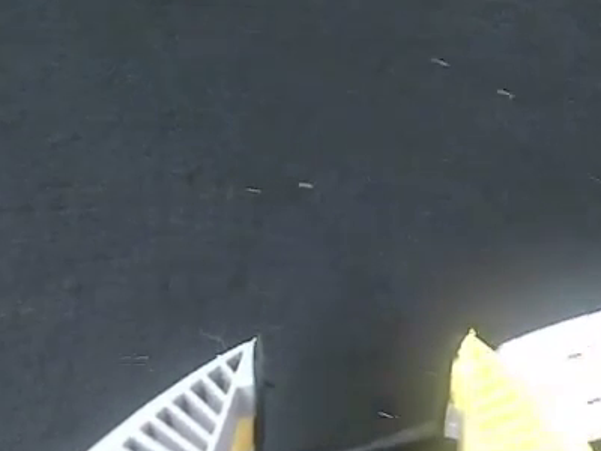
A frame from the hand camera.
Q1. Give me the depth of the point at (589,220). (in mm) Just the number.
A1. 211

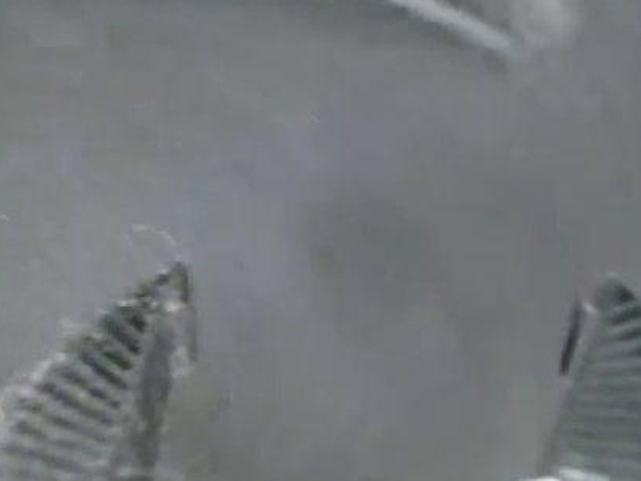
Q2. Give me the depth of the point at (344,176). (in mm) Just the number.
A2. 156

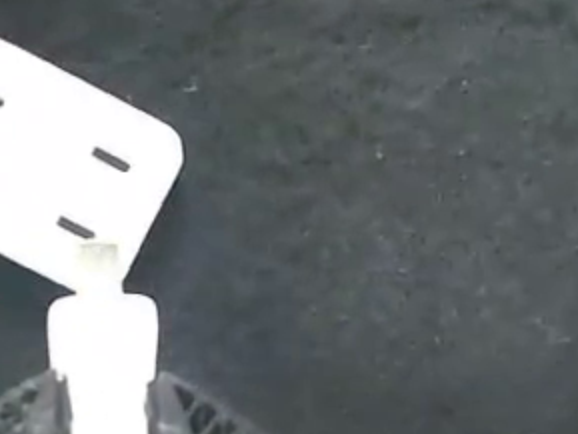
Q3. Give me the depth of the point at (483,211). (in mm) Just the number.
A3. 170

